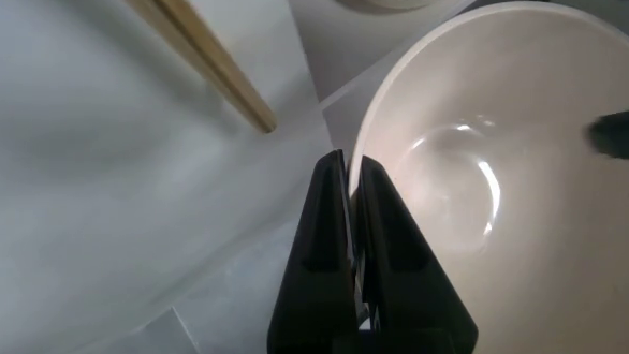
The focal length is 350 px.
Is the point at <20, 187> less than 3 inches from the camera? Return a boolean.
False
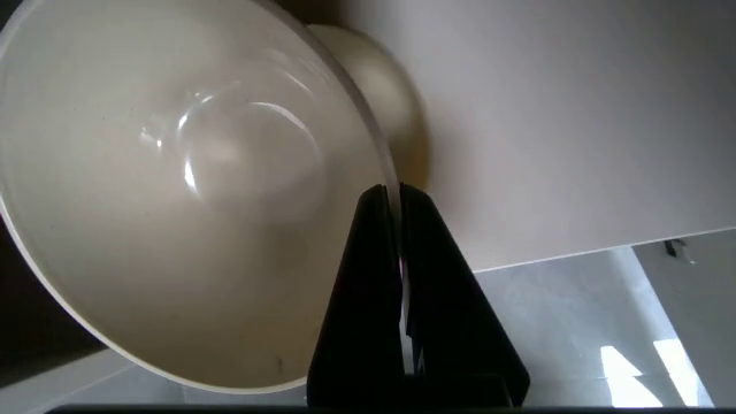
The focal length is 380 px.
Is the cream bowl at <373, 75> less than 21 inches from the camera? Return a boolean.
True
